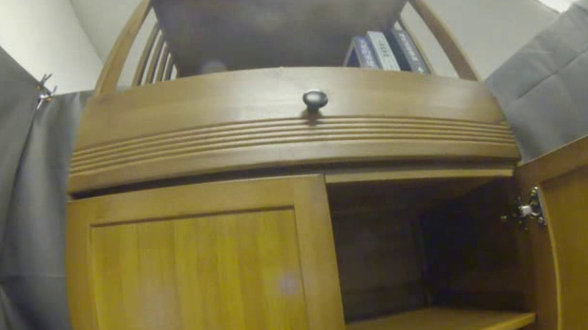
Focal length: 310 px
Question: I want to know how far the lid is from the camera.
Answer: Not visible.

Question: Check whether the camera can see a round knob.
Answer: Yes.

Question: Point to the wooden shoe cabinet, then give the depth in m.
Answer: (x=290, y=131), 0.339 metres

